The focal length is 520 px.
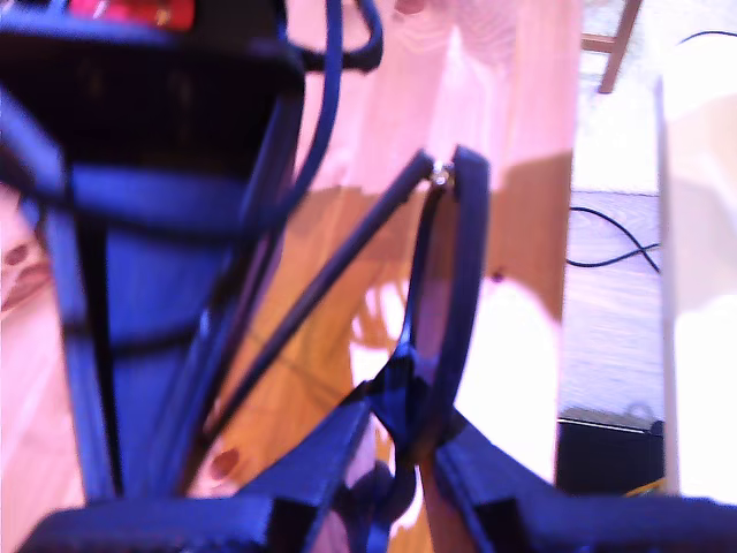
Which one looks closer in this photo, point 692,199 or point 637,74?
point 692,199

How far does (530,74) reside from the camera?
34.0 centimetres

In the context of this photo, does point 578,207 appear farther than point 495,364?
Yes

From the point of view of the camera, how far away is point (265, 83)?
96 millimetres

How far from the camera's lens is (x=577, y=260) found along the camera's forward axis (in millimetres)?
1138

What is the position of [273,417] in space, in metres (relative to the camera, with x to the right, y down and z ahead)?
(-0.051, 0.067, 0.260)

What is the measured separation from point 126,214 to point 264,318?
0.190 meters

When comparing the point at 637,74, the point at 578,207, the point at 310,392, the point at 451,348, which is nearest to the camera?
the point at 451,348

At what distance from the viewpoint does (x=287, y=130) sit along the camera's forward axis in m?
0.101

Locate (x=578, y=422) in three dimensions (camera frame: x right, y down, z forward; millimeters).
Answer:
(349, 241, 904)

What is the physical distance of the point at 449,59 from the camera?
35.7cm

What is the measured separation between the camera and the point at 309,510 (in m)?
0.072

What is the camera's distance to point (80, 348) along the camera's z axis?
0.086m

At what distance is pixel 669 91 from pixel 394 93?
16.7 cm

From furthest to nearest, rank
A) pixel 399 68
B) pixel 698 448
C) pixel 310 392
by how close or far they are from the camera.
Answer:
1. pixel 399 68
2. pixel 310 392
3. pixel 698 448

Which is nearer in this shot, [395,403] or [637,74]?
[395,403]

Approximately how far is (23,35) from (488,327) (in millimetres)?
225

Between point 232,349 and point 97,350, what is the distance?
22 millimetres

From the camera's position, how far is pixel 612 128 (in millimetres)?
1276

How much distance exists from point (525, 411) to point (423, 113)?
0.198 meters

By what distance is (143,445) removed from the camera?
0.289ft

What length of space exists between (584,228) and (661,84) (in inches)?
35.52

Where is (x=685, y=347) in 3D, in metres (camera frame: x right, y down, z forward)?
(0.143, 0.030, 0.242)
